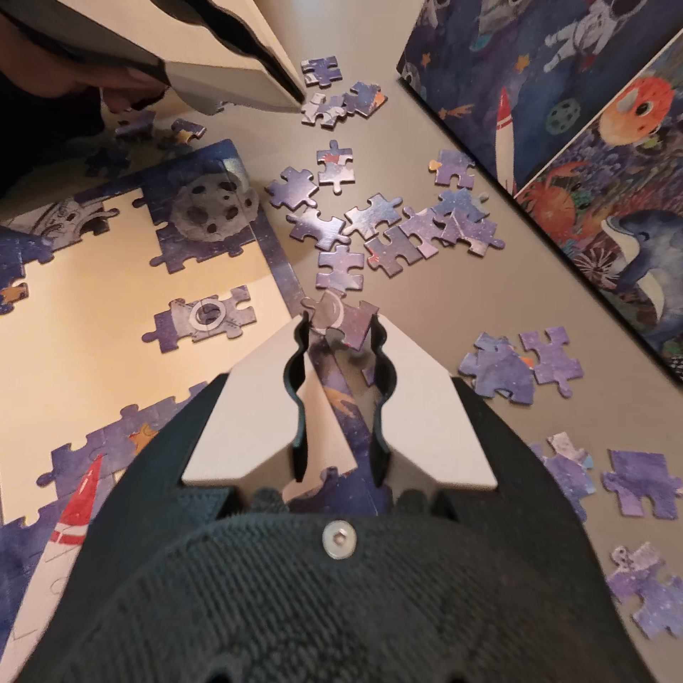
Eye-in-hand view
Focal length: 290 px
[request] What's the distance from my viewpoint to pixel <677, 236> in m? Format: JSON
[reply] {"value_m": 0.148}
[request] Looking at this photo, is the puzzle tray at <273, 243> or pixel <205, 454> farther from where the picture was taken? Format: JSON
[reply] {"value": "puzzle tray at <273, 243>"}
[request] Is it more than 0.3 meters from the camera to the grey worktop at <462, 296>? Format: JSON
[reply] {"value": false}
